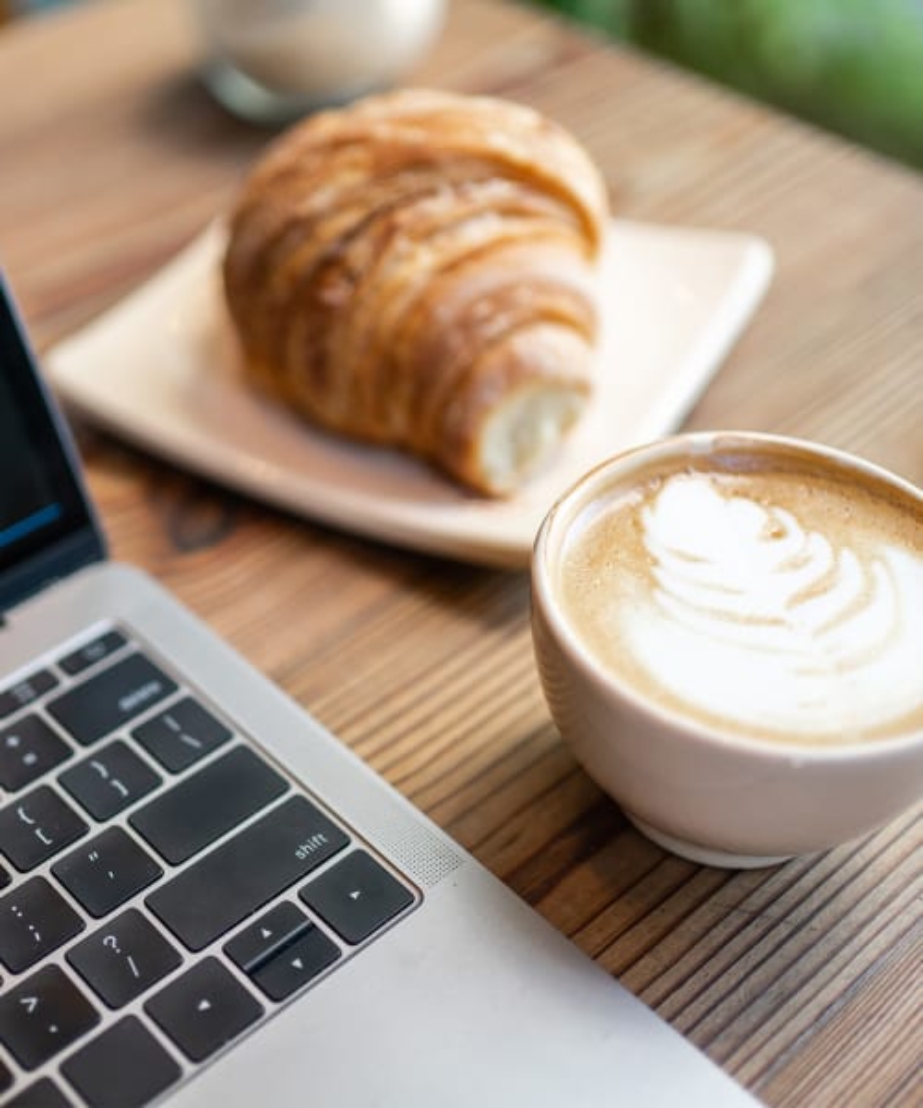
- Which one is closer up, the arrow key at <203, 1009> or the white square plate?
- the arrow key
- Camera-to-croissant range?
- 527 millimetres
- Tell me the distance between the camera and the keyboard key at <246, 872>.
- 416 millimetres
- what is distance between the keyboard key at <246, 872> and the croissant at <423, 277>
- 178 millimetres
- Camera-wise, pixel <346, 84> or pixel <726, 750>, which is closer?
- pixel <726, 750>
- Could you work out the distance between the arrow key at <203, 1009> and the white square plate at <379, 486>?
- 177 millimetres
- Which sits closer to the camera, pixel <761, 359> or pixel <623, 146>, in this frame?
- pixel <761, 359>
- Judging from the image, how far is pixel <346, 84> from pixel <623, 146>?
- 94 millimetres
